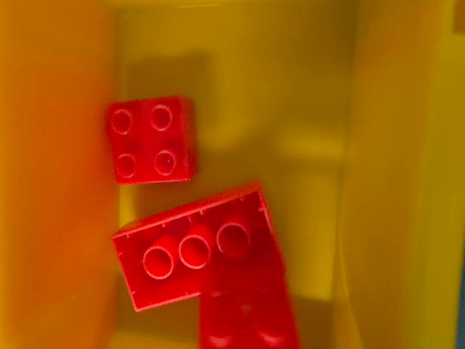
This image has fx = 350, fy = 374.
<question>What's the minimum gripper opening that fits around the small squarish red plastic brick near (150, 126) in centimetres? Roughly is fine. Format: JSON</question>
<answer>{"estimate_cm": 3}</answer>
<question>The small squarish red plastic brick near (150, 126) is how far from the camera in centimetres? Roughly is fine. Format: JSON</question>
<answer>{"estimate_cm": 13}</answer>
